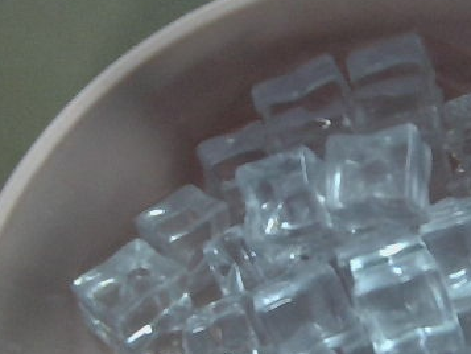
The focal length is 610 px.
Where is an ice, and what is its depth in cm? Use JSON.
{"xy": [377, 172], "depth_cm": 15.9}
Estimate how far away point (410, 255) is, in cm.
15.7
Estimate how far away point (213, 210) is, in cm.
17.4
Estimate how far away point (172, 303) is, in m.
0.176
